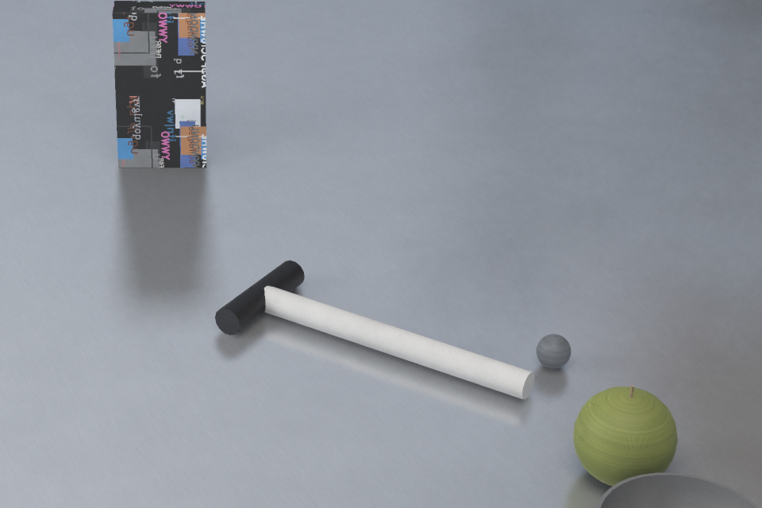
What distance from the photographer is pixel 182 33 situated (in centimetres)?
164.2

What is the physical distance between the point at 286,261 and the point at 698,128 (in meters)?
0.636

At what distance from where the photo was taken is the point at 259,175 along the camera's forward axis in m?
1.707

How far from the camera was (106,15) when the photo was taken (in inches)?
84.13

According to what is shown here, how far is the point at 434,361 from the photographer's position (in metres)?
1.357

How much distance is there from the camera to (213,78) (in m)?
1.950

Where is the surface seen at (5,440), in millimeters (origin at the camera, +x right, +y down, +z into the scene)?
(-302, 150, 1250)

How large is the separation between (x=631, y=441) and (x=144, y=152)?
729 mm

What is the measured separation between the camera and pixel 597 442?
1197 millimetres

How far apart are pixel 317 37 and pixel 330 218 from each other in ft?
1.768

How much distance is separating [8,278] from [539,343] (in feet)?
1.674

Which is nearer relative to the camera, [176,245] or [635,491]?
[635,491]

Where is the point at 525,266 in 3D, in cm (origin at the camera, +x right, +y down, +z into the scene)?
(14.5, 1.2, 155.0)

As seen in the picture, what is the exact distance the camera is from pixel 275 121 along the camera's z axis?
184.0 centimetres

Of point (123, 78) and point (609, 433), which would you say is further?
point (123, 78)

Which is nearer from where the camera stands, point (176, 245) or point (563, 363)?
point (563, 363)

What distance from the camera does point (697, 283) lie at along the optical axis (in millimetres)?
1534

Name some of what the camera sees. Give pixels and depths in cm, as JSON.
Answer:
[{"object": "ball", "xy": [553, 351], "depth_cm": 136.4}]
